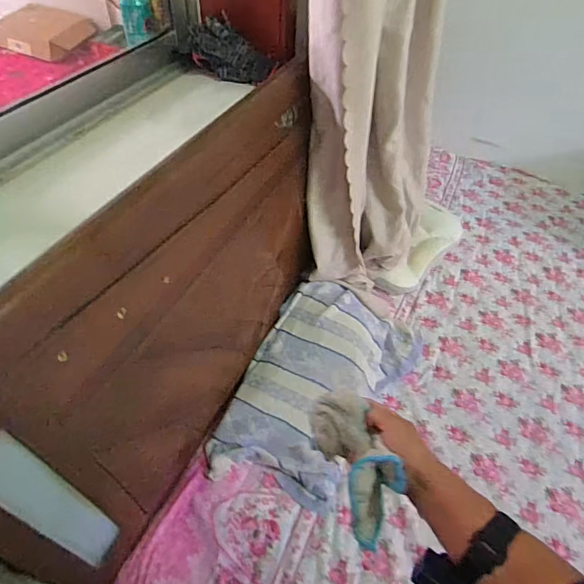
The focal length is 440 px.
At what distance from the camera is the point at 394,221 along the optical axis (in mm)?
1059

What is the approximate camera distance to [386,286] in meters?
1.230

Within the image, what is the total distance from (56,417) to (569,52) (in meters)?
1.964

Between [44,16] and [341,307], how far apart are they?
187.7cm

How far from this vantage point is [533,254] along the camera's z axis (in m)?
1.401

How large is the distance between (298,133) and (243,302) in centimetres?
38.7

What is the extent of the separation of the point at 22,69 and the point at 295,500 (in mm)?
1982

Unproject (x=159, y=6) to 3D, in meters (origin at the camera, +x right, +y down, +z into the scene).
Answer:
(-0.298, -0.639, 0.992)

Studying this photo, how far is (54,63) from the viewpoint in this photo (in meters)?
1.853

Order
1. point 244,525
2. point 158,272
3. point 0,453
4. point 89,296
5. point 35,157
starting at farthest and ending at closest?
1. point 244,525
2. point 35,157
3. point 158,272
4. point 89,296
5. point 0,453

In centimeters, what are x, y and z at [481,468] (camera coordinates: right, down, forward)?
(42.1, 39.2, 96.7)

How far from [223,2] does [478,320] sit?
1017 mm

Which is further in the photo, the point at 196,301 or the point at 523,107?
the point at 523,107

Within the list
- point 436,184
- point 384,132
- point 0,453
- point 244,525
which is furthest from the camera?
point 436,184

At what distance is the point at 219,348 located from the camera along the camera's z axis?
89.1 centimetres

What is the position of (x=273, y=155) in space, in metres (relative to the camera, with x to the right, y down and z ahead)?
(-0.038, -0.275, 0.889)

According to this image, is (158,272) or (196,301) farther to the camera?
(196,301)

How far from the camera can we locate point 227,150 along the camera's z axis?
764 millimetres

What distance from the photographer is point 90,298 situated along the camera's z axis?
1.907 feet

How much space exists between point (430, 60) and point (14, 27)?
1904mm

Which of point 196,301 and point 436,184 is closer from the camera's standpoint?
point 196,301

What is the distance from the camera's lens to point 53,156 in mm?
779

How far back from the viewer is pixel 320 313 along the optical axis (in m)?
1.046
